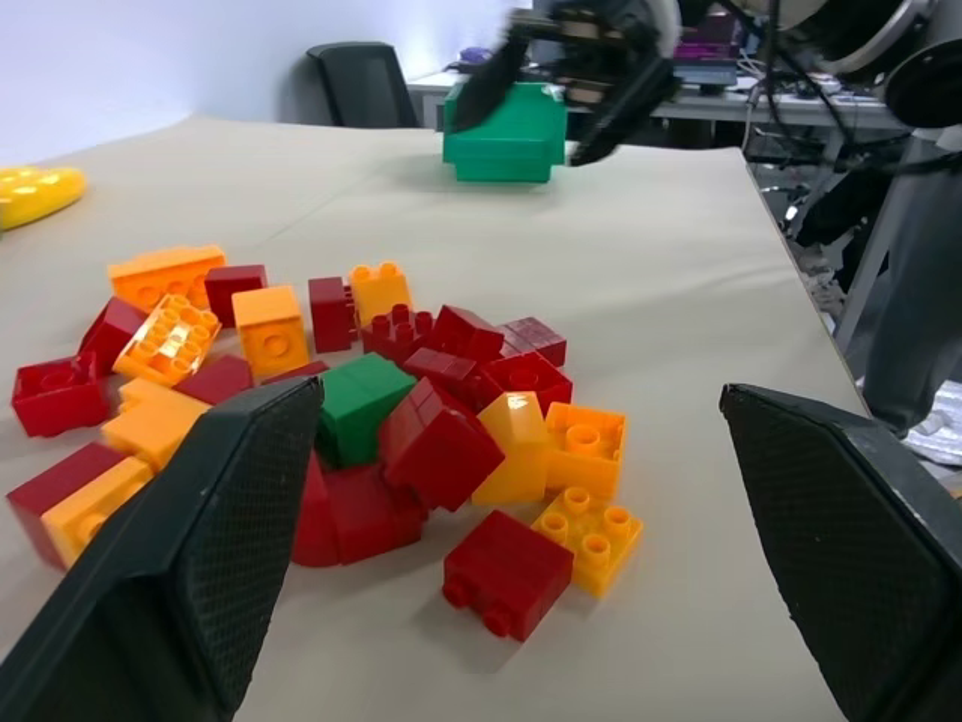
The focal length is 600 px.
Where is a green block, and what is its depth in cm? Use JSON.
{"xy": [366, 387], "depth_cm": 22.9}
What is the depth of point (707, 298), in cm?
39.0
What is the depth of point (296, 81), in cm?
105.1
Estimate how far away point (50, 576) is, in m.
0.194
